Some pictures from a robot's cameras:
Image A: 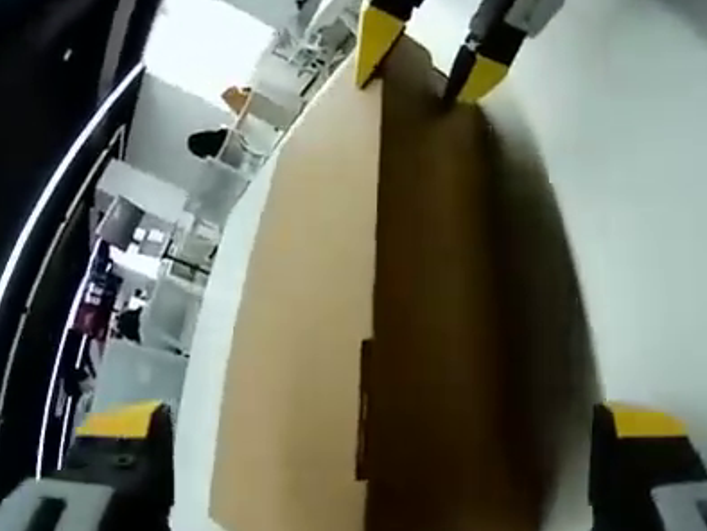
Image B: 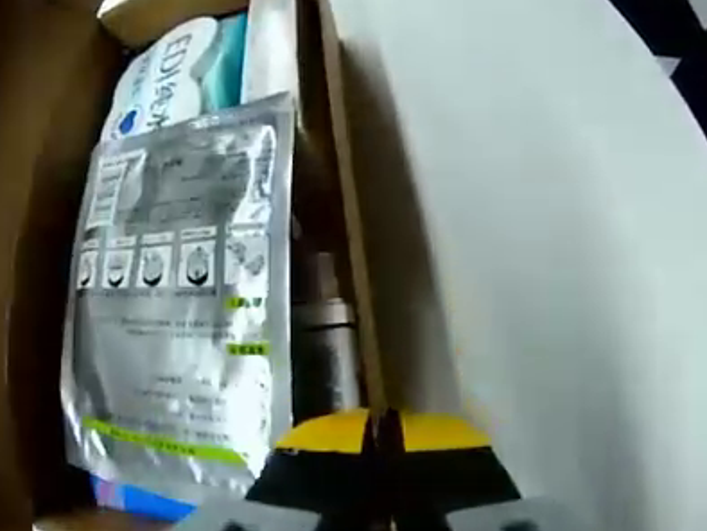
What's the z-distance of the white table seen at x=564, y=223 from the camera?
~7.1in
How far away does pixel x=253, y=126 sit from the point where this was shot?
~5.7in
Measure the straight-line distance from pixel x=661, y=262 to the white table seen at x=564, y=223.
~2.7in
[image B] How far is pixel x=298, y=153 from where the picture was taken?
~5.9in
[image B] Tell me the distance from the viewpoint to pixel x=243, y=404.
~4.6in
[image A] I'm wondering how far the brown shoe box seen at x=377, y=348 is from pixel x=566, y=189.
~5.2in
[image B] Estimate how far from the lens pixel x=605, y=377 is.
~6.1in
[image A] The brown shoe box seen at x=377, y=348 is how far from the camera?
~4.5in
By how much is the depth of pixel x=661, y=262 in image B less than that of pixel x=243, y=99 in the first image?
160.0in
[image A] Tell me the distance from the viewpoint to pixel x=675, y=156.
~4.6in
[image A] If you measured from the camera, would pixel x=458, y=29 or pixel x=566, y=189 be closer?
Pixel x=566, y=189
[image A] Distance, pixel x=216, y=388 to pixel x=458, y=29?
~23.4in
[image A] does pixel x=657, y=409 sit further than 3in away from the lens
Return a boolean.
True
